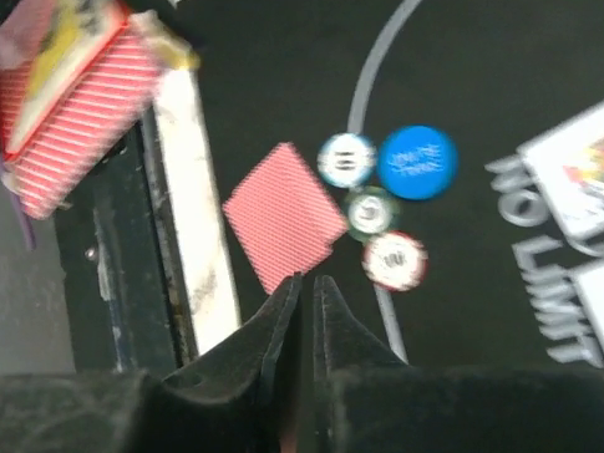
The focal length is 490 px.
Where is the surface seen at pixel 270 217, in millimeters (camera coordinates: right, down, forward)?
(-24, -7, 386)

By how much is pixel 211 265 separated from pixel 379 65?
0.684ft

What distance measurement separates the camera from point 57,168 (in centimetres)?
15.5

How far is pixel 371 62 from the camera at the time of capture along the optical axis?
35.4 centimetres

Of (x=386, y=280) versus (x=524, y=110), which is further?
(x=386, y=280)

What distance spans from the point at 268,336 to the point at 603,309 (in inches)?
9.79

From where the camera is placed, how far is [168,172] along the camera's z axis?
445 millimetres

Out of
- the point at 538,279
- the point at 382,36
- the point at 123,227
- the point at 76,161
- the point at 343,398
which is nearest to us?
the point at 343,398

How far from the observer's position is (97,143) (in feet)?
0.49

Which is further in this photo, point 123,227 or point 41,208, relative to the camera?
point 123,227

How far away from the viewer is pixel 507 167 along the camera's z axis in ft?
0.99

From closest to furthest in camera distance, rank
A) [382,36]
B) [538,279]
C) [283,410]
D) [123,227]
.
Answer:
[283,410], [538,279], [382,36], [123,227]

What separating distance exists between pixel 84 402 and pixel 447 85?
0.33 metres

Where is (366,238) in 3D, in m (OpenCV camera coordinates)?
(0.046, 0.008, 0.342)

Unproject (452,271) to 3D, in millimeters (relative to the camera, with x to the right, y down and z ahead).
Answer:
(98, 30, 313)

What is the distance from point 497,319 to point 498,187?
83 mm

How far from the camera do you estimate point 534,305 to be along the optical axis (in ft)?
0.94

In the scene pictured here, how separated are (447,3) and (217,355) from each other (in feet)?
1.05

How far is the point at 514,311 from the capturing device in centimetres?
29.2

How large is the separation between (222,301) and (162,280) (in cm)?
7.3

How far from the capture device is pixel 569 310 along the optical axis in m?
0.28

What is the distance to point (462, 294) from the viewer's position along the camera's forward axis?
30.9 centimetres

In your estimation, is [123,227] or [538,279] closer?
[538,279]
